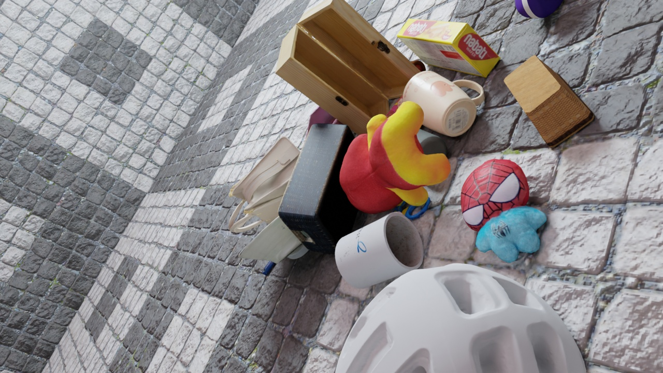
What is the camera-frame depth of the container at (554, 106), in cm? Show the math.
Edge pixels: (521, 64), (574, 134)
Actual span across the line of sight: about 11.2 cm
Span in pixels = sqrt((574 - 521)^2 + (134 - 64)^2) = 88 px
Focal length: about 480 px
Depth = focal length * actual span / span in pixels = 480 * 11.2 / 88 = 61.1 cm
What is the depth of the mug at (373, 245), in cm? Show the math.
Edge pixels: (337, 269), (420, 234)
Actual span across the line of sight: about 13.1 cm
Span in pixels = sqrt((420 - 337)^2 + (269 - 234)^2) = 90 px
Depth = focal length * actual span / span in pixels = 480 * 13.1 / 90 = 69.9 cm
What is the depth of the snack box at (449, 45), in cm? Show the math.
Edge pixels: (397, 34), (500, 58)
Actual span across the line of sight: about 18.5 cm
Span in pixels = sqrt((500 - 397)^2 + (58 - 34)^2) = 106 px
Depth = focal length * actual span / span in pixels = 480 * 18.5 / 106 = 83.8 cm
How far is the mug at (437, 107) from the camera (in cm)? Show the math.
Edge pixels: (405, 84), (476, 116)
Actual span across the line of sight: about 12.2 cm
Span in pixels = sqrt((476 - 405)^2 + (116 - 84)^2) = 78 px
Depth = focal length * actual span / span in pixels = 480 * 12.2 / 78 = 75.1 cm
